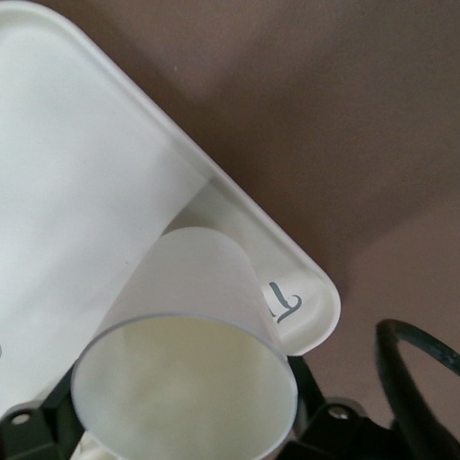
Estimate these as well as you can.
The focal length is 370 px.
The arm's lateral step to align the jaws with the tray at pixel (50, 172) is 6.8cm to the left.
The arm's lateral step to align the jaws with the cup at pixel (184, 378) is 0.2cm to the left.
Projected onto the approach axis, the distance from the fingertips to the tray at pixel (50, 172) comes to 2.5cm.
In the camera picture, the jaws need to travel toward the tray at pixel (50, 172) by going up.
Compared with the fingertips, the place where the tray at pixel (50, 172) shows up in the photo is higher.
